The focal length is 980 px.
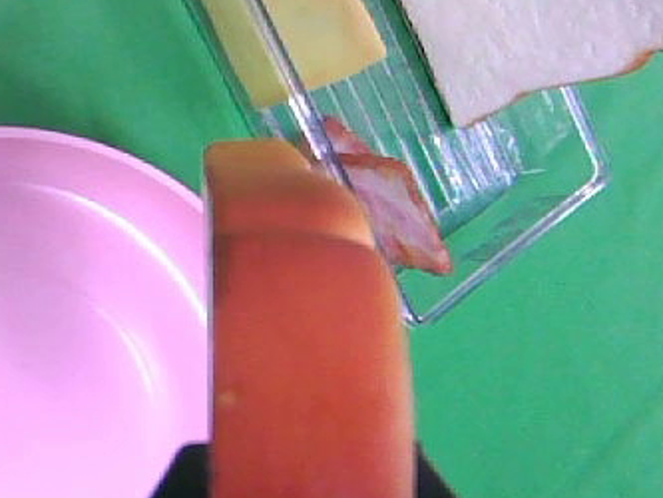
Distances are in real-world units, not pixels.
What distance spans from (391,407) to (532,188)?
40.7cm

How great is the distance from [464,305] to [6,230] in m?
0.21

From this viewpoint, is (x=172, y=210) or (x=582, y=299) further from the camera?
(x=582, y=299)

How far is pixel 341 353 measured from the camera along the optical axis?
0.280ft

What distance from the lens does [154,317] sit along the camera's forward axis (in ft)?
1.13

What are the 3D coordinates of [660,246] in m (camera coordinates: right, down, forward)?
(0.174, -0.002, 0.532)

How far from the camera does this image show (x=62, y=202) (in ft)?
1.07

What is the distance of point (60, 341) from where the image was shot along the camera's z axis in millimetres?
328

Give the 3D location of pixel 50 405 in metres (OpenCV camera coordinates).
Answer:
(-0.093, 0.052, 0.323)

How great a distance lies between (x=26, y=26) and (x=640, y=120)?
329 mm

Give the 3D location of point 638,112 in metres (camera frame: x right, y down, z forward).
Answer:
(0.162, -0.072, 0.530)

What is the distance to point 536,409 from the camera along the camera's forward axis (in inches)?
18.46

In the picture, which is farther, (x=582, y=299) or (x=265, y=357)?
(x=582, y=299)

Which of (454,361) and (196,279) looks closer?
(196,279)

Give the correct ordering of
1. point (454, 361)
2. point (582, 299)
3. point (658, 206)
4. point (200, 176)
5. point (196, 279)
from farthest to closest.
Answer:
point (658, 206), point (582, 299), point (454, 361), point (200, 176), point (196, 279)

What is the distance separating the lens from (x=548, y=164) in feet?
1.60

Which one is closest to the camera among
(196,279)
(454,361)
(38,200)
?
(38,200)

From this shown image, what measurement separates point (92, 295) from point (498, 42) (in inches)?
7.89

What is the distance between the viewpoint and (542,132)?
1.599 feet

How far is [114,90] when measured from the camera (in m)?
0.36

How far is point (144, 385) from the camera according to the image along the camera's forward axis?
34.0 centimetres

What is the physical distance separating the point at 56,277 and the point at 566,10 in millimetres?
221
